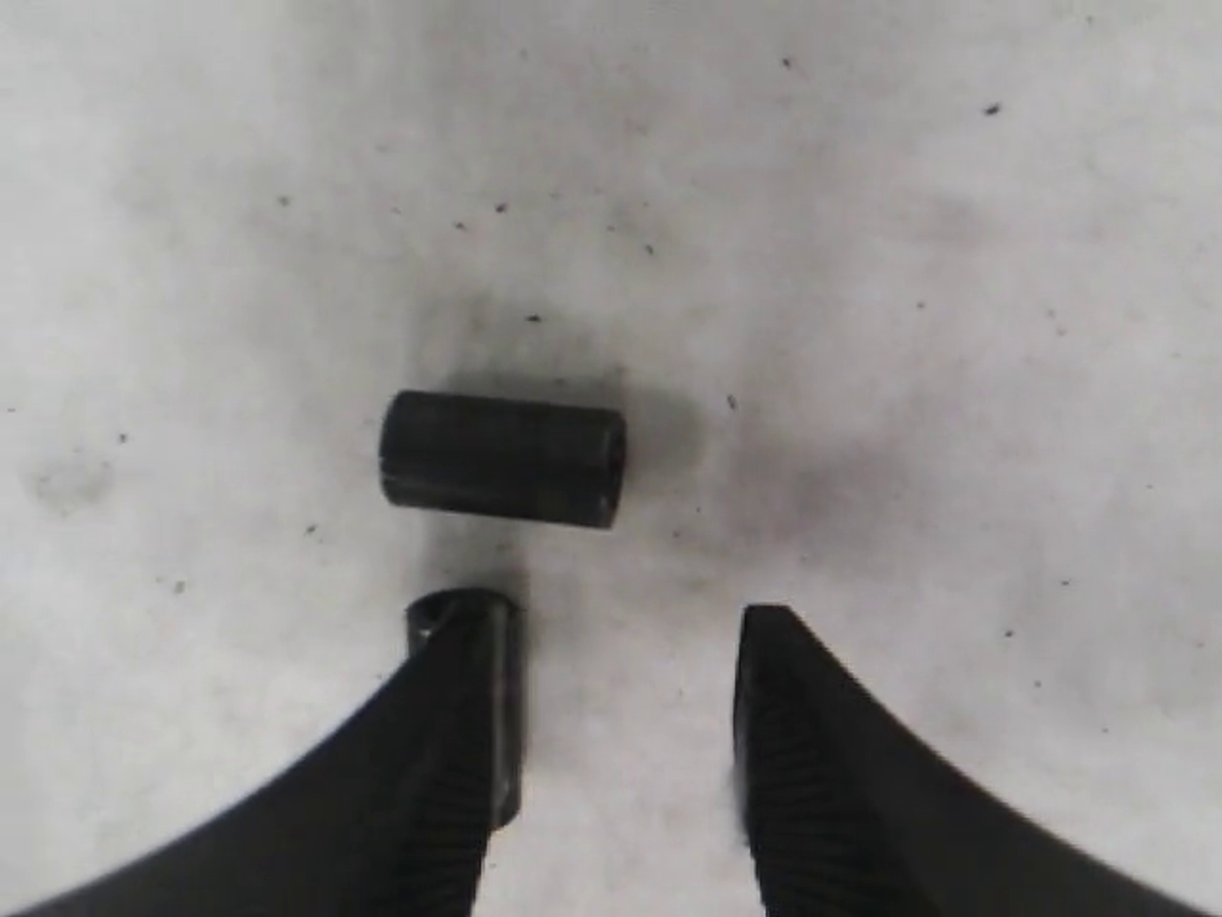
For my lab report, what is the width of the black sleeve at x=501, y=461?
Looks like 1.8 cm.

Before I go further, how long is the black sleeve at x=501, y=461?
It measures roughly 3.6 cm.

